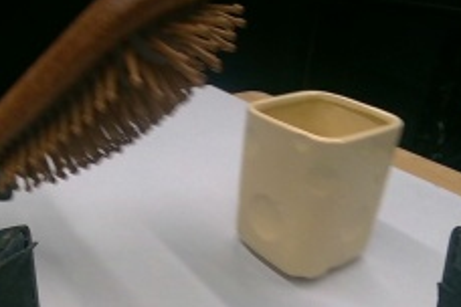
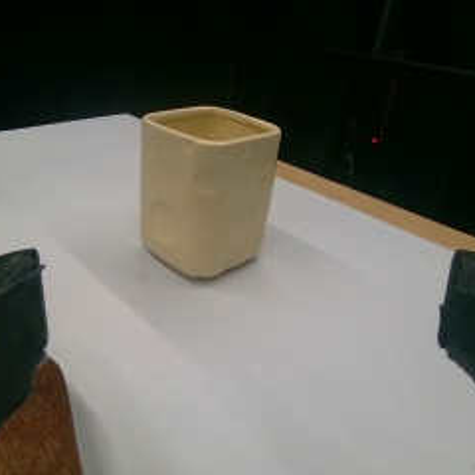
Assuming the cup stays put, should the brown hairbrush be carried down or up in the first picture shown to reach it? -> Down.
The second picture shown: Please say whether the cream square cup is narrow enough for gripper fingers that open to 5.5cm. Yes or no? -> No.
